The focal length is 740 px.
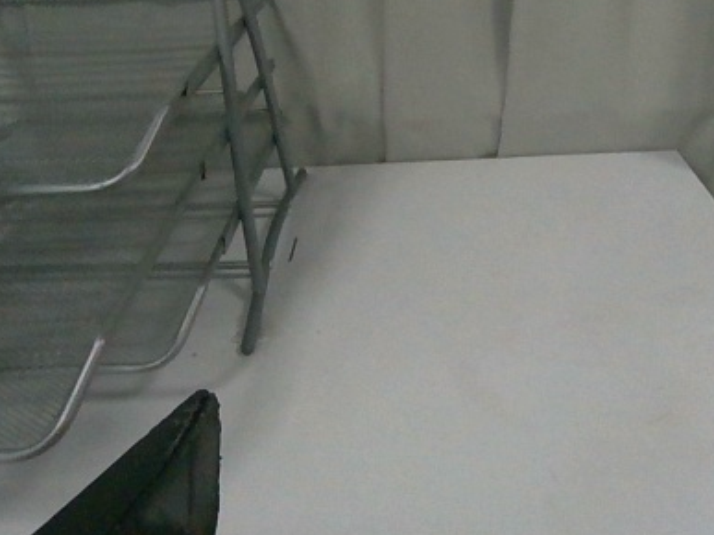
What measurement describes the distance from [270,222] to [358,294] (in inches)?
4.72

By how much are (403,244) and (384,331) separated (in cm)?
11.8

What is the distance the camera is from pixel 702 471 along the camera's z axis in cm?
40.5

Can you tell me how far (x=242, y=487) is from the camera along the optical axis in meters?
0.431

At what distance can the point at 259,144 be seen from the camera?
0.638m

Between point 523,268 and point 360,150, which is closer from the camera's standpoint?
point 523,268

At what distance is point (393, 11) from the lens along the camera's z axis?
66.0cm

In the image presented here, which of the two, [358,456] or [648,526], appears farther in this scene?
[358,456]

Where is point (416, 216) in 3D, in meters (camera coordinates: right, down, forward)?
(0.055, -0.047, 0.670)

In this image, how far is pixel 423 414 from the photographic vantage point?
46.4 centimetres

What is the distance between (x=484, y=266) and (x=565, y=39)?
0.242m

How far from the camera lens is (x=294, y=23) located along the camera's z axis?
67.8cm

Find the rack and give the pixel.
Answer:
(233, 54)

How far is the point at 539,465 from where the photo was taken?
42.1 cm

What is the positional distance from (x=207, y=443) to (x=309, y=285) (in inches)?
19.50

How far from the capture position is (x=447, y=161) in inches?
29.87

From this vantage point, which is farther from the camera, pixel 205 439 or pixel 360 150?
pixel 360 150

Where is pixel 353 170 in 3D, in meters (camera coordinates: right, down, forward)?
(-0.003, -0.100, 0.760)
